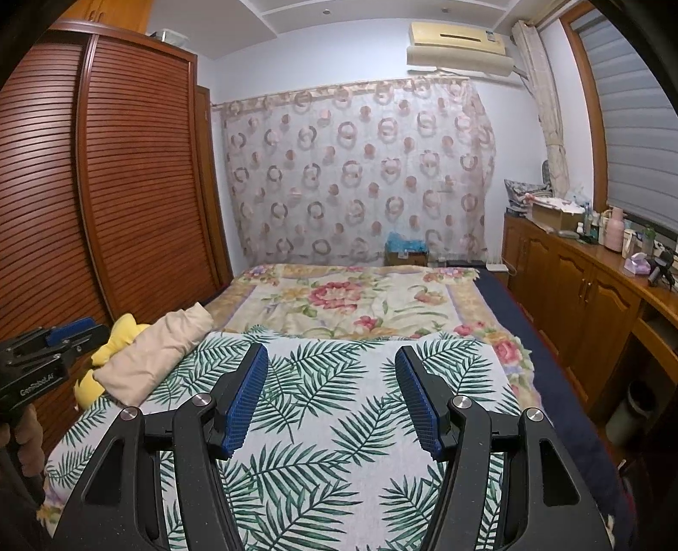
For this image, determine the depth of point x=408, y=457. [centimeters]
23.9
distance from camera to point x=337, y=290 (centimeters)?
132.6
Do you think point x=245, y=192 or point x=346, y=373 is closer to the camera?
point x=346, y=373
